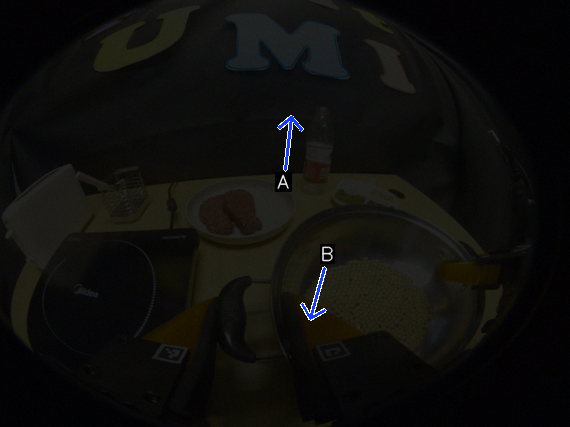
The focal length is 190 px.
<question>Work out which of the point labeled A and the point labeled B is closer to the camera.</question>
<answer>point labeled B</answer>
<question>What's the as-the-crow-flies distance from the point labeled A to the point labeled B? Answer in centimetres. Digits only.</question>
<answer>53.1</answer>
